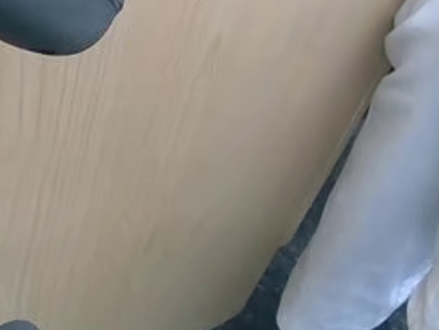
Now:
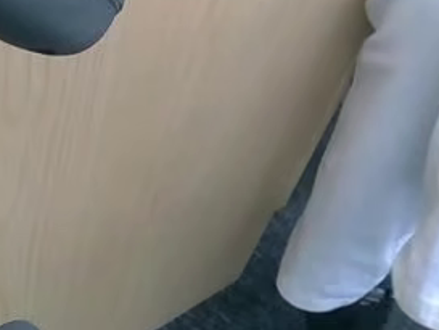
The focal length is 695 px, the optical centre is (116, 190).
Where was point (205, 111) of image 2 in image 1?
[207, 148]
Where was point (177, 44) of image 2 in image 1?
[180, 81]
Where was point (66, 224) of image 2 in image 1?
[59, 258]
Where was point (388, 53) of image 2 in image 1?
[407, 92]
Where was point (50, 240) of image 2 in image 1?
[42, 274]
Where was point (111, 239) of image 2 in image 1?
[106, 272]
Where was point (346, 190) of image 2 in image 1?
[352, 232]
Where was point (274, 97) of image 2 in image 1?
[281, 134]
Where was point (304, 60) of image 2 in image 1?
[314, 98]
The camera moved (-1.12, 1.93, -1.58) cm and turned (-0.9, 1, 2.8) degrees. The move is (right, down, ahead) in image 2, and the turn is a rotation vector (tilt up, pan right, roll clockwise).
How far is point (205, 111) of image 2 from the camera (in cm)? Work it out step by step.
In image 1: (207, 148)
Lens distortion: small
With the camera's turn undone = (207, 148) rotated by (0.9, -1, -2.8) degrees = (192, 133)
Parallax in y = 133 − 111 = 22 px
Pixels from centre = 133 − 190 = -57 px
Depth = (focal length × move down − pixels from centre × move ahead) ÷ parallax = (695 × 1.93 − (-57) × (-1.58)) ÷ 22 = (1341.35 − 90.06) ÷ 22 = 1251.29 ÷ 22 = 56.9 cm
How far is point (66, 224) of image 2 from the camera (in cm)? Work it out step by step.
In image 1: (59, 258)
Lens distortion: small
With the camera's turn undone = (59, 258) rotated by (0.9, -1, -2.8) degrees = (50, 250)
Parallax in y = 250 − 224 = 26 px
Pixels from centre = 250 − 190 = 60 px
Depth = (focal length × move down − pixels from centre × move ahead) ÷ parallax = (695 × 1.93 − 60 × (-1.58)) ÷ 26 = (1341.35 − (-94.8)) ÷ 26 = 1436.15 ÷ 26 = 55.2 cm
